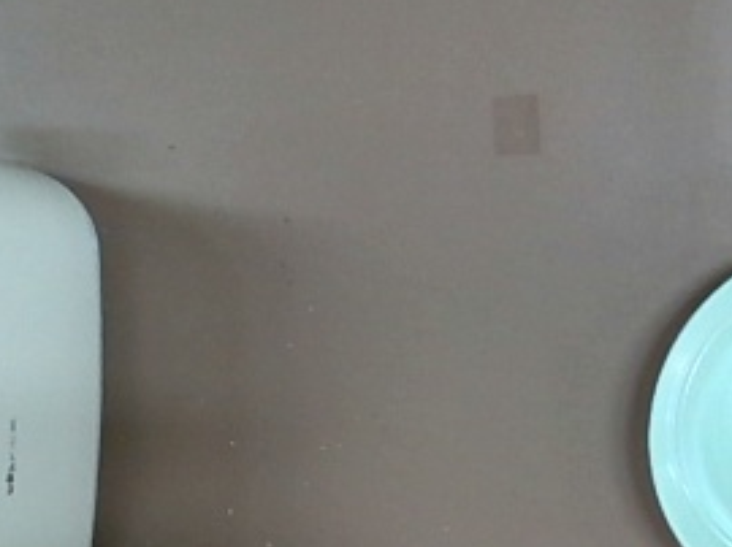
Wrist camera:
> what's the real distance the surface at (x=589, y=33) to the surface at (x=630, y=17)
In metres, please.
About 0.022 metres, straight-line.
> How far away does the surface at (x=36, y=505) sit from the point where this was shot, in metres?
Approximately 0.466 metres.
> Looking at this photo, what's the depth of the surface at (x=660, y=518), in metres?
It's about 0.538 metres away.
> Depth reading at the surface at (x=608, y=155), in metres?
The surface at (x=608, y=155) sits about 0.540 metres away.
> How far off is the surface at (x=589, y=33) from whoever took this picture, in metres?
Close to 0.541 metres.
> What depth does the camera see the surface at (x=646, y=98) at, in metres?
The camera is 0.539 metres from the surface at (x=646, y=98).
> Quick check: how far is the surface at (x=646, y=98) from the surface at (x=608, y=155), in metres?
0.034 metres or so.
